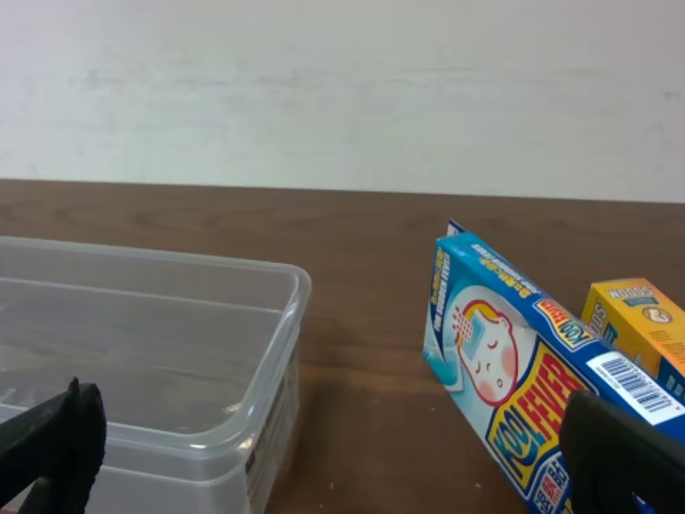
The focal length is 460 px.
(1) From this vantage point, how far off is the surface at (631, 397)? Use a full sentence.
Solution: The z-distance from the camera to the surface at (631, 397) is 7.3 inches.
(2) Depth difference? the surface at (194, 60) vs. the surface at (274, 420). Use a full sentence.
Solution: The difference in camera distance, the surface at (194, 60) minus the surface at (274, 420), is 12.7 inches.
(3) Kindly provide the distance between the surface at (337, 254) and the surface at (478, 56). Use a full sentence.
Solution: The vector from the surface at (337, 254) to the surface at (478, 56) has a length of 10.4 inches.
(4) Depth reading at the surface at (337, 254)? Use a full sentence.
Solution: In camera coordinates, the surface at (337, 254) has a depth of 18.8 inches.
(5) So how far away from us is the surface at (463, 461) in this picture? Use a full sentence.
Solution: The surface at (463, 461) lies at roughly 10.8 inches from the camera.
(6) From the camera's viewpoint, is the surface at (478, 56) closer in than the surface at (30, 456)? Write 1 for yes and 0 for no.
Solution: 0
